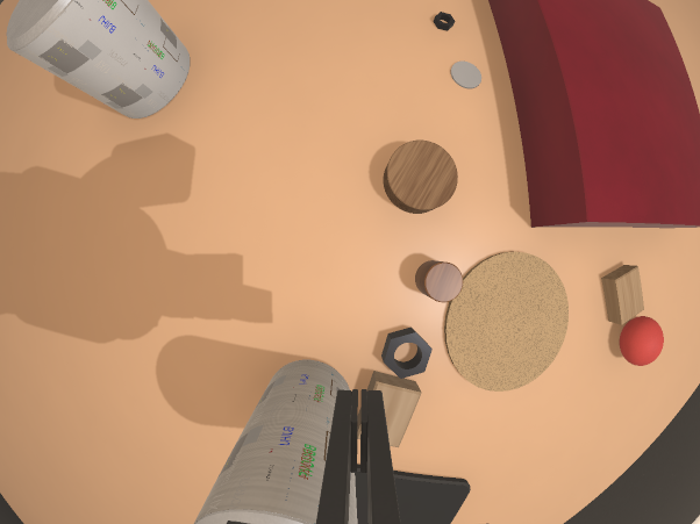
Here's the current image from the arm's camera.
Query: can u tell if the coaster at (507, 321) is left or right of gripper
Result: right
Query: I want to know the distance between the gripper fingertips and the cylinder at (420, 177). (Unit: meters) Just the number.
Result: 0.127
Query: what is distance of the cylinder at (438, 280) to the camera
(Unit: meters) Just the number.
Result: 0.169
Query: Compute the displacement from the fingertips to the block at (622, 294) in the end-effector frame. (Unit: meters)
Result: right by 0.191, up by 0.018, forward by 0.097
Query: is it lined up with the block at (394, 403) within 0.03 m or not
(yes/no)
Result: no
